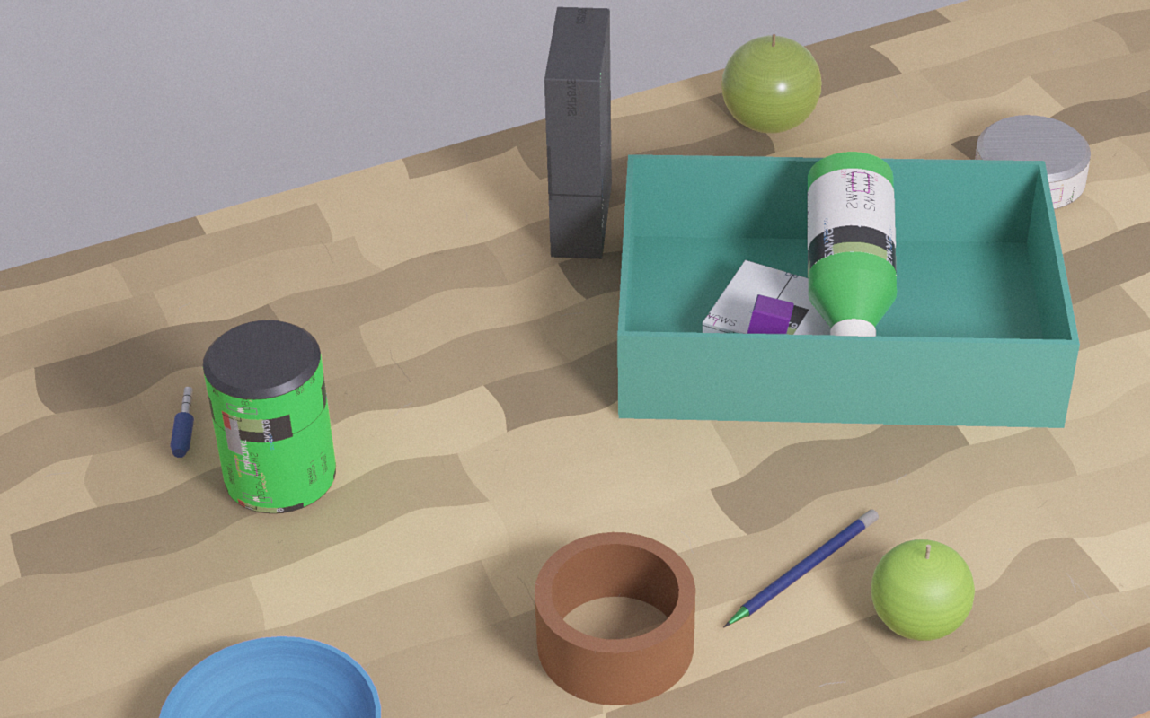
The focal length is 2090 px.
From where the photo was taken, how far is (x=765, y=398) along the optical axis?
140.3 centimetres

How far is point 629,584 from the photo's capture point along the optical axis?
1293 mm

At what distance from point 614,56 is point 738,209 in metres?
1.37

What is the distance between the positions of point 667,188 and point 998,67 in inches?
14.19

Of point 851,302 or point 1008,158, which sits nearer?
point 851,302

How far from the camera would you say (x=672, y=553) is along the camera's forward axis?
1264 millimetres

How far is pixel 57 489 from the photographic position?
4.537ft

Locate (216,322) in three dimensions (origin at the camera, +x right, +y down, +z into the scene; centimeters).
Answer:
(-25.8, -2.6, 150.6)

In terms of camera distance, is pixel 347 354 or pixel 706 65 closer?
pixel 347 354

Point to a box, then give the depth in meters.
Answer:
(579,131), 1.474 meters

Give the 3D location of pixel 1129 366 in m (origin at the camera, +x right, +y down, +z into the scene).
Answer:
(0.385, 0.005, 1.451)

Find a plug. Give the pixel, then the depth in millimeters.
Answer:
(182, 426), 1406 millimeters

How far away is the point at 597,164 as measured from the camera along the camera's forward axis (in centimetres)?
149.2

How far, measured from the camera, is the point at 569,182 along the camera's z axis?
4.937 ft

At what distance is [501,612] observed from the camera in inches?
50.97

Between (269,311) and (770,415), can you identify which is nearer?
(770,415)

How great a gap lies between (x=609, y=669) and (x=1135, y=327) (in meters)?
0.50

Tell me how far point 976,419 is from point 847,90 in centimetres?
40.1

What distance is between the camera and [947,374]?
1.38 meters
